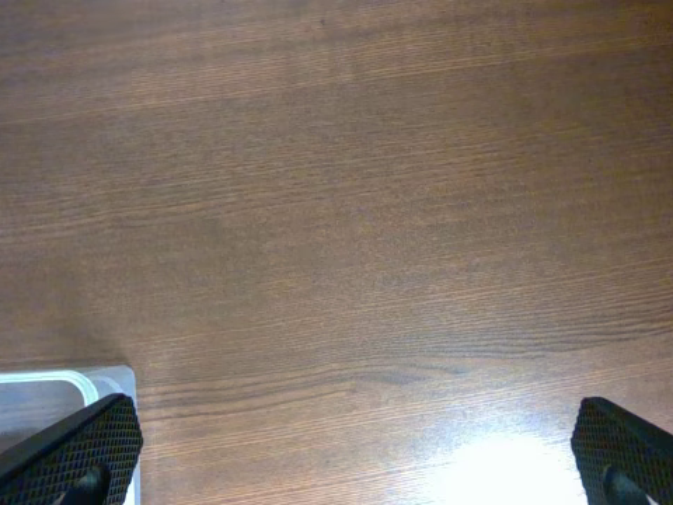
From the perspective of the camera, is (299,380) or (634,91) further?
(634,91)

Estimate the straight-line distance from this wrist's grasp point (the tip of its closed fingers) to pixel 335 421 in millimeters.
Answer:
315

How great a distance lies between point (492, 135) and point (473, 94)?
4.3cm

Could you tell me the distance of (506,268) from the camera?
0.41m

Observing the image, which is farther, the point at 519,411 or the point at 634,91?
the point at 634,91

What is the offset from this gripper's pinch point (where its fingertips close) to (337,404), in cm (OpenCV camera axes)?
(-0.2, 9.6, 29.6)

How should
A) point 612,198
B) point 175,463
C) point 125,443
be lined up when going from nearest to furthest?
1. point 125,443
2. point 175,463
3. point 612,198

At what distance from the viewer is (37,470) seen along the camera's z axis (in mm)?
68

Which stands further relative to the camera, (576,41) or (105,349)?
(576,41)

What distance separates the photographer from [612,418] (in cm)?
8.0

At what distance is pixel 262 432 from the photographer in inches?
15.21

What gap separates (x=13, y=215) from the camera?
396 millimetres

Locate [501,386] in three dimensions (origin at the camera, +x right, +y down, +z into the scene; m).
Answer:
(0.147, 0.119, 0.399)

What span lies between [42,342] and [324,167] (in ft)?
0.92

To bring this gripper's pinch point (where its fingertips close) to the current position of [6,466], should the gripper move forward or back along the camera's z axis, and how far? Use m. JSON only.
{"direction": "back", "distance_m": 0.029}

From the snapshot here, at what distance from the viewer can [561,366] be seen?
40.4 cm

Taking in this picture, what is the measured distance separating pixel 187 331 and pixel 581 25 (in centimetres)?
47.4

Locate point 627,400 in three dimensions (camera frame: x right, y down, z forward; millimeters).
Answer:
(266, 135, 404)

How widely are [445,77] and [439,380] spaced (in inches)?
11.02

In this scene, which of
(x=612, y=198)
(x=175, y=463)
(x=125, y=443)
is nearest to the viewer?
(x=125, y=443)

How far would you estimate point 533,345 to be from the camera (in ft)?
1.33

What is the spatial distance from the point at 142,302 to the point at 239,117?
0.600ft

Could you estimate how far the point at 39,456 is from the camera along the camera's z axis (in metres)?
0.07

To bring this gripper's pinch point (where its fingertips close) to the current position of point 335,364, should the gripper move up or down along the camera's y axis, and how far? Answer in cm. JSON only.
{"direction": "down", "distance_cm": 6.2}

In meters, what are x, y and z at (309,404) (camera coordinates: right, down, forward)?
(-0.023, 0.130, 0.390)

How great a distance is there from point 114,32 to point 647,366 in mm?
576

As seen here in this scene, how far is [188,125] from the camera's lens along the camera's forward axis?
1.346 ft
